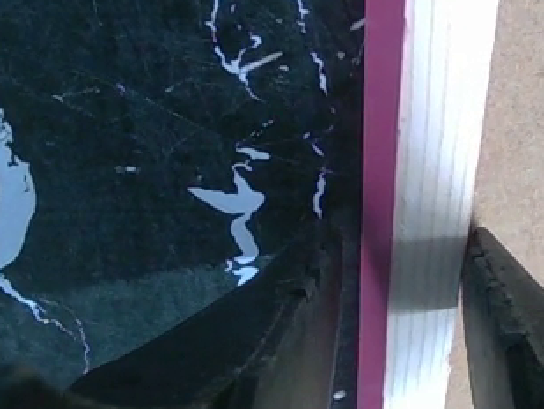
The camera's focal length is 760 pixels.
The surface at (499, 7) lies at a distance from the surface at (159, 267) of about 0.079 m.
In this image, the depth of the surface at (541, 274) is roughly 0.157 m.
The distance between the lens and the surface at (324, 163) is 0.141 m.
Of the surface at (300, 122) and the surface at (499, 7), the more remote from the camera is the surface at (300, 122).
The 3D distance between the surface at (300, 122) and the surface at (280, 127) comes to 0.003 m.
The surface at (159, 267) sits 0.151 m from the camera.
